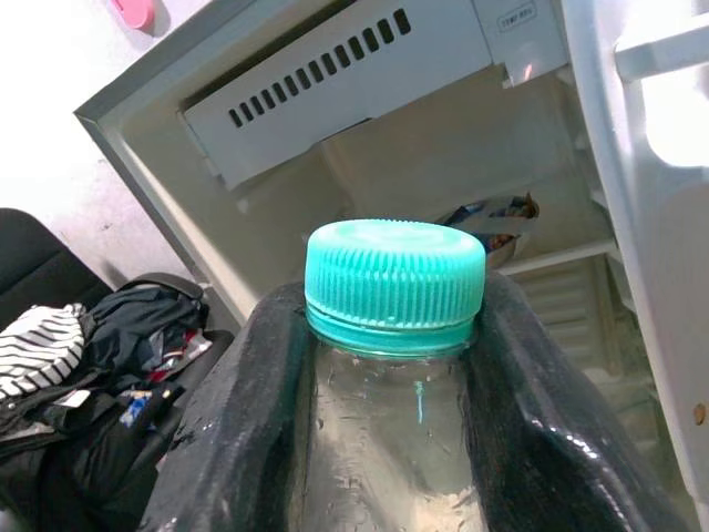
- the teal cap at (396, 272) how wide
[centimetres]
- That'd be about 3.0 cm.
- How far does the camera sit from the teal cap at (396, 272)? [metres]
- Around 0.067 m.
